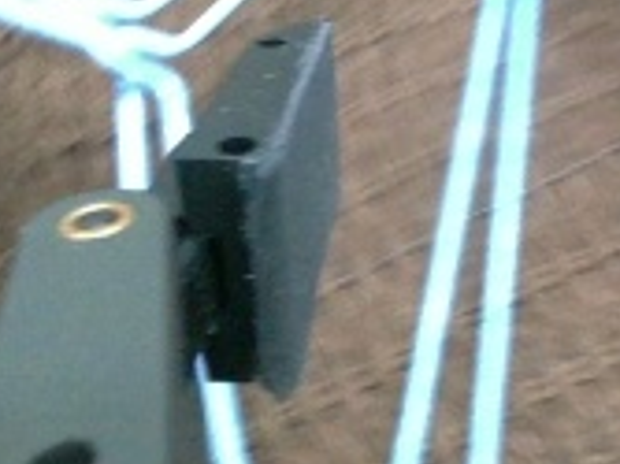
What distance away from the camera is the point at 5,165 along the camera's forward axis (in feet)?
0.845

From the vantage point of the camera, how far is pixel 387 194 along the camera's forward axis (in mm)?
241

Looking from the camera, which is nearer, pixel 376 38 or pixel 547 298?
pixel 547 298

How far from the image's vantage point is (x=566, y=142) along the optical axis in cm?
24.2

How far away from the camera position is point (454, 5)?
0.869ft

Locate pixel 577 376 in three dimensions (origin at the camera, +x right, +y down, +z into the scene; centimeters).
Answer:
(7.3, 4.0, 21.6)

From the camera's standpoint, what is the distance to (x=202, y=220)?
0.086 meters

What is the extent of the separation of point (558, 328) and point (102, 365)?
17.8cm

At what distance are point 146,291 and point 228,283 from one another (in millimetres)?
16

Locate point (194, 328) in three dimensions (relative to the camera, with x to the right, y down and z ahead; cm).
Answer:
(-1.1, 1.0, 8.6)

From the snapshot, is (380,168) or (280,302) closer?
(280,302)

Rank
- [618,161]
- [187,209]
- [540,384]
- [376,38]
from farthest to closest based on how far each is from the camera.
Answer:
[376,38], [618,161], [540,384], [187,209]

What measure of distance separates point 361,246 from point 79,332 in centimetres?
17.1

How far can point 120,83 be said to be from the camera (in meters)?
0.264

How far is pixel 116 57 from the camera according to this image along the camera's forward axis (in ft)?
0.872

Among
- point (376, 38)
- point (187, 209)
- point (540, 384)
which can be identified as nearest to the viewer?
point (187, 209)

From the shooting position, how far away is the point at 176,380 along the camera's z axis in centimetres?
6.5

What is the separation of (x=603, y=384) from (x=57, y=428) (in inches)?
7.23

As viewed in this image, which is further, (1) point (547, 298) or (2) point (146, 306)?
(1) point (547, 298)

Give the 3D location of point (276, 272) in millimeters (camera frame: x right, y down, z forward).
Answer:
(-3, 4, 89)

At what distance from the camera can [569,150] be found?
0.791 feet

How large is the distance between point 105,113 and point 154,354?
206 millimetres

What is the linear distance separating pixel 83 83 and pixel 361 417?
0.136 meters
